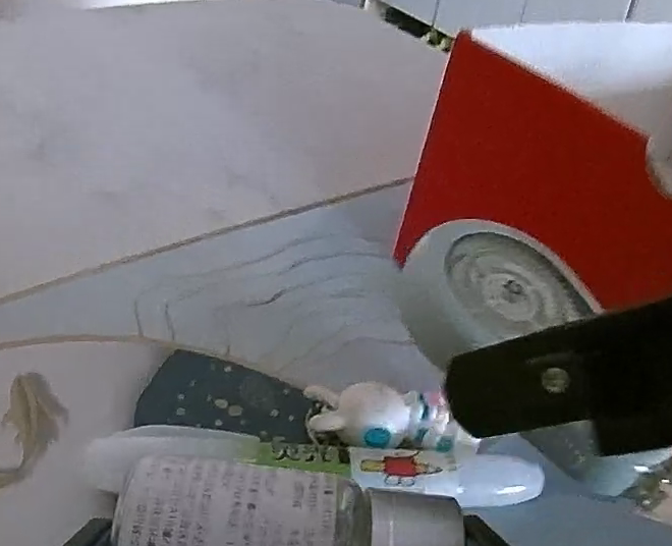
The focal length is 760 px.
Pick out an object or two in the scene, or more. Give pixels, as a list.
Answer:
- white tube [314,462]

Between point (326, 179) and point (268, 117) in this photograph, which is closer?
point (326, 179)

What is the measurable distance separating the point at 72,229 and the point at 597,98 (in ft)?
0.875

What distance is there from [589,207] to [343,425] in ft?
0.371

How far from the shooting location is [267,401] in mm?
254

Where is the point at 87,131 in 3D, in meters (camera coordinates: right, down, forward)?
(-0.127, -0.075, 0.375)

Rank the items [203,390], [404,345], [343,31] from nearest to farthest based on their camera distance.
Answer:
[203,390] < [404,345] < [343,31]

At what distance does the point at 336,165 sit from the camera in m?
0.394

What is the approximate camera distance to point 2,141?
355mm

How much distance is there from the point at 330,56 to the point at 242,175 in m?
0.185

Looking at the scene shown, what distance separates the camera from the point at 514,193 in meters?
0.273

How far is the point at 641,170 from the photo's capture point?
23.1cm

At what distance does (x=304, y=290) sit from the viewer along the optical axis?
0.307 meters

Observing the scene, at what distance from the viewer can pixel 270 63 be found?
48.4 cm

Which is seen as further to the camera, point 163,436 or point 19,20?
point 19,20

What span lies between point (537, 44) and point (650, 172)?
10.6 centimetres

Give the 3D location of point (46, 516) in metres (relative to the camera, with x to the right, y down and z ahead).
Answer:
(-0.084, 0.070, 0.200)

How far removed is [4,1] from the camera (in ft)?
3.549
